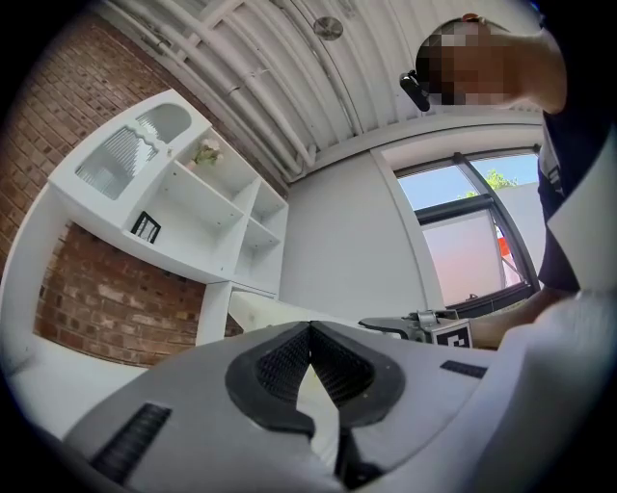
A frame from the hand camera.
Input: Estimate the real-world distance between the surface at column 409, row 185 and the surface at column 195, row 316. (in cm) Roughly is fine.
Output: roughly 219 centimetres
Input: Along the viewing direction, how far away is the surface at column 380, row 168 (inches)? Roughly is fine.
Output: roughly 48 inches
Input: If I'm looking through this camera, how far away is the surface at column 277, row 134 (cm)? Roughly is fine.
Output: roughly 131 centimetres
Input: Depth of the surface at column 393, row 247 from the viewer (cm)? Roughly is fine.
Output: roughly 90 centimetres
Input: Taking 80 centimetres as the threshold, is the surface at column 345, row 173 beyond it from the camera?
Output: yep
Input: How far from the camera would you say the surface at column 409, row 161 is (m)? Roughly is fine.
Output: roughly 1.40 metres
